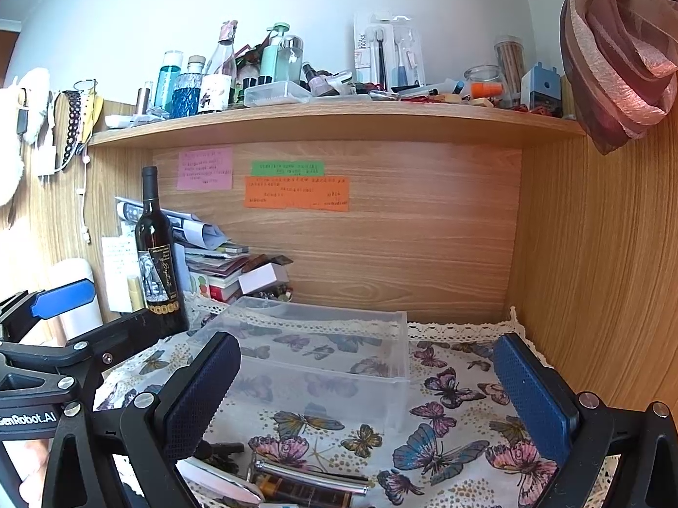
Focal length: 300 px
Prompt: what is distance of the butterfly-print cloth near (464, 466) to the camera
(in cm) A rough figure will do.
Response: 21

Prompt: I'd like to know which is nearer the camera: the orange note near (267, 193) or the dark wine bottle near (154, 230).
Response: dark wine bottle

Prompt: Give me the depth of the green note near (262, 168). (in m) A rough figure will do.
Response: 0.53

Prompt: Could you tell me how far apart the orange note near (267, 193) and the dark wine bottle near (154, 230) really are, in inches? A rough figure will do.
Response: 9

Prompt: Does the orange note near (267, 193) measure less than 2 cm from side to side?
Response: No

